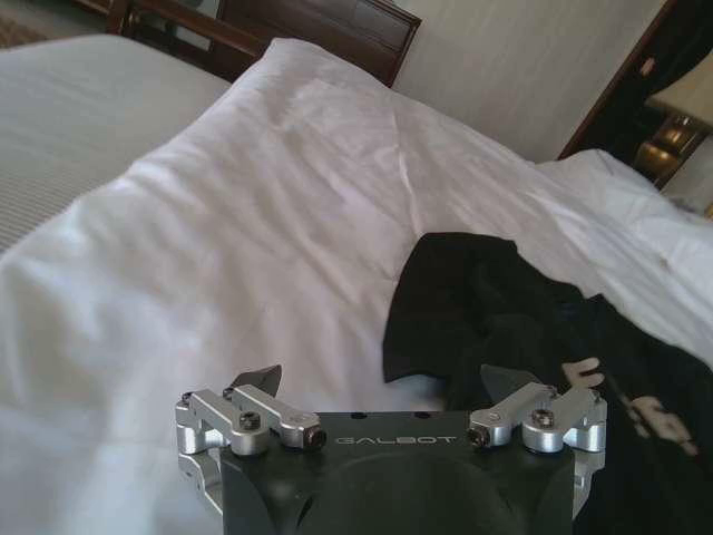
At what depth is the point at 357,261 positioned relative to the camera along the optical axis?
0.410 m

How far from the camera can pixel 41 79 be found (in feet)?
2.741

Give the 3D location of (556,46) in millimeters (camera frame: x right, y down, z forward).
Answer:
(1445, -1661, 3178)

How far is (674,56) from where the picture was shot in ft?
9.913

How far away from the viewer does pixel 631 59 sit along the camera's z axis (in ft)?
10.212

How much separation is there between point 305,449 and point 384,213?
16.17 inches

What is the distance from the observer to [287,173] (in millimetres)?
511

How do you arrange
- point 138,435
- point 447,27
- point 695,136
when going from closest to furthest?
point 138,435 → point 695,136 → point 447,27

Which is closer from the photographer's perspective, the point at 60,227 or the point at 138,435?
the point at 138,435

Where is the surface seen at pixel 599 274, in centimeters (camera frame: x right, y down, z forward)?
(40.6, 0.1, 73.5)

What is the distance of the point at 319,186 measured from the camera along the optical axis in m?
0.520

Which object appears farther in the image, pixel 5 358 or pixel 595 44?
pixel 595 44

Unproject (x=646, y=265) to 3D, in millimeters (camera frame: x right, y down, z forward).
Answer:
(580, -16, 878)

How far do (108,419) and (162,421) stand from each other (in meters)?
0.023

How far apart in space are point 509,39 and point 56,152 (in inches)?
129.73

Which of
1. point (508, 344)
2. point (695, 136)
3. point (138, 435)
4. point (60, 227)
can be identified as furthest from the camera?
point (695, 136)

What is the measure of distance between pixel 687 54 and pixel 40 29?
4.019 m

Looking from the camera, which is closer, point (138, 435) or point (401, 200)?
point (138, 435)

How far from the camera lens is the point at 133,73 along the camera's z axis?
3.530 ft

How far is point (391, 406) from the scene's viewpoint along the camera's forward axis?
0.275 metres

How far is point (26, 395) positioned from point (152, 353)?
5.6 cm

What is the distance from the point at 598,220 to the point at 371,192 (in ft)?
2.453

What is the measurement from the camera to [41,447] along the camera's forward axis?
0.178 m
